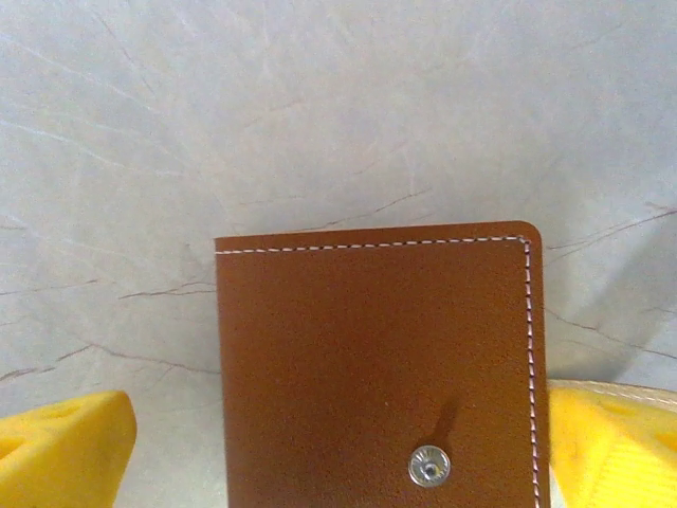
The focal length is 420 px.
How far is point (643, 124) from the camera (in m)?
0.117
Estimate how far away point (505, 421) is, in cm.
9.1
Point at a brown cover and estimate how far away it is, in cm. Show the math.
Location: (374, 344)
Edge pixels: (223, 377), (544, 364)
Span in the image = sqrt((544 - 223)^2 + (377 - 364)^2) = 321 px
True span: about 7.2 cm
Depth = focal length * true span / span in the image = 420 * 7.2 / 321 = 9.4 cm
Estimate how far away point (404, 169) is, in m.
0.115
